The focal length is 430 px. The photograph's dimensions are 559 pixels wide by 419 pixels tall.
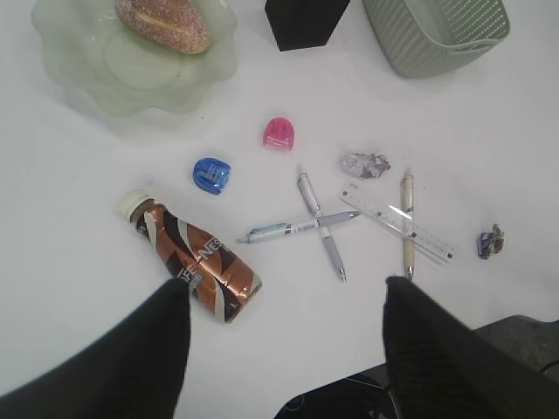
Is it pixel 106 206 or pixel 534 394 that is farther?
pixel 106 206

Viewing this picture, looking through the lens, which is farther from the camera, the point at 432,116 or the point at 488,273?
the point at 432,116

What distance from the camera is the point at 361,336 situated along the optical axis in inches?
19.40

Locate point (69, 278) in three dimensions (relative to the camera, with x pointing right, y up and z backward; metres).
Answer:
(-0.211, -0.084, -0.433)

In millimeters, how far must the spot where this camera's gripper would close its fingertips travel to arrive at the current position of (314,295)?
383

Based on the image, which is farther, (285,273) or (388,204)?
(388,204)

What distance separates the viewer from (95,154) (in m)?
0.478

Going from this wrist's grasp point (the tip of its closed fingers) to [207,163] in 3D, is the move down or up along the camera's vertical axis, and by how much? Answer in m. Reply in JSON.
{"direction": "up", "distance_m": 0.066}

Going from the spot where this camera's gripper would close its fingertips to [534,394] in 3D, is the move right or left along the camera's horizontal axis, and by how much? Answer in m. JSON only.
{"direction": "right", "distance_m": 0.037}

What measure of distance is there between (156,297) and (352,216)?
1.396 feet

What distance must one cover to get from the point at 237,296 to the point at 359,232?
0.190 meters

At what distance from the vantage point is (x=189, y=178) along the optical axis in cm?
49.7

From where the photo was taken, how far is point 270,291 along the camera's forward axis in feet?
1.576

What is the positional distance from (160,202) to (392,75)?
375 mm

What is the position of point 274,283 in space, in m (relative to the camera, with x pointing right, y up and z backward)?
(-0.007, -0.101, -0.485)

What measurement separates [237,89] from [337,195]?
0.186 m

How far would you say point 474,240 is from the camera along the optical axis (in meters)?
0.572

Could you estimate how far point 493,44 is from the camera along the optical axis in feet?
1.900

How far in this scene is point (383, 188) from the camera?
0.561 metres

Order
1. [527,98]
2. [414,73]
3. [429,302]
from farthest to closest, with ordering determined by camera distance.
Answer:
[527,98] > [414,73] > [429,302]

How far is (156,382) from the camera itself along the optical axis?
0.093 metres

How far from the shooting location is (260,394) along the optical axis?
44.6cm

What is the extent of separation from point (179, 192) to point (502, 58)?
0.552m

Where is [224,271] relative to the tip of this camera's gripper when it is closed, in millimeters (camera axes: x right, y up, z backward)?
(-56, -43, -296)

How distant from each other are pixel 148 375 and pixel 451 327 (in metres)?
0.063

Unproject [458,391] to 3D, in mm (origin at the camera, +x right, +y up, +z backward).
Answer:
(31, -34, -75)

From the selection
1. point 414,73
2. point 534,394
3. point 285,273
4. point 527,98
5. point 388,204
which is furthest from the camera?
point 527,98
